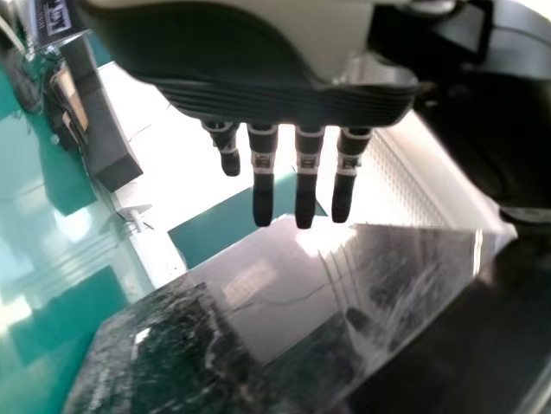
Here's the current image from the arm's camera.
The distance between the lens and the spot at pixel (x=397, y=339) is 12.4 cm.
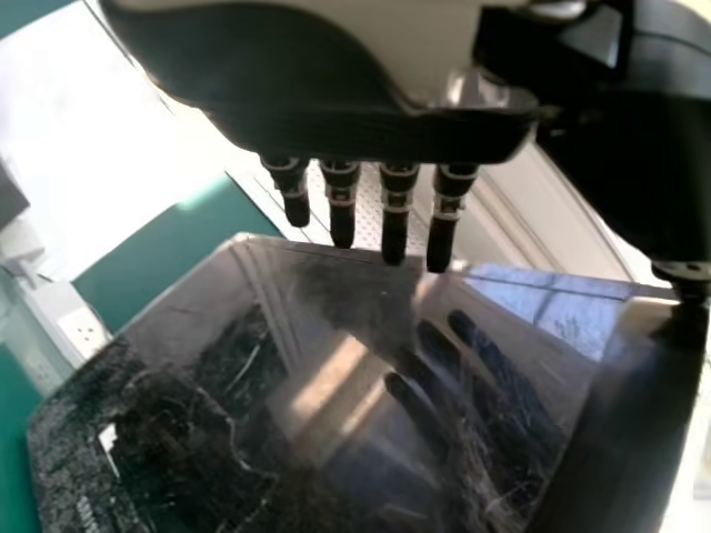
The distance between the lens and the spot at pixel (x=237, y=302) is 30.5 cm.
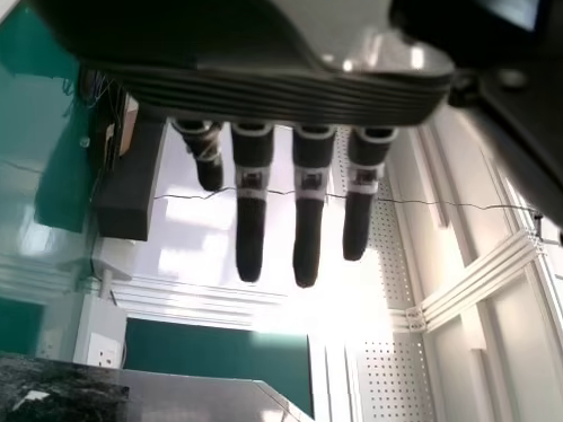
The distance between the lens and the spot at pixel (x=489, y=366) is 94.2 cm.
